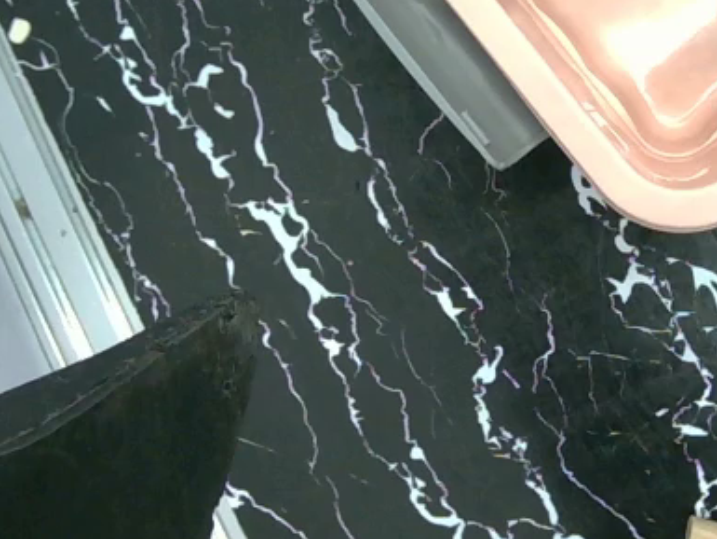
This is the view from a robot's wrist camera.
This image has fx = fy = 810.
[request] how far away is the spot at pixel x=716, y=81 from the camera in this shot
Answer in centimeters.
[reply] Roughly 33.8 cm.
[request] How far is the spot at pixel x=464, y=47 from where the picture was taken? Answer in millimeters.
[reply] It's roughly 253 mm from the lens.
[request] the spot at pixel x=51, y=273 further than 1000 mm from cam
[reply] no
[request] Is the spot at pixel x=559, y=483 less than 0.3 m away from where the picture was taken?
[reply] no
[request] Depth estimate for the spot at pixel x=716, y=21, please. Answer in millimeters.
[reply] About 335 mm.
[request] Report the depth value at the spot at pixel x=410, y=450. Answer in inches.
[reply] That's 16.5 in.
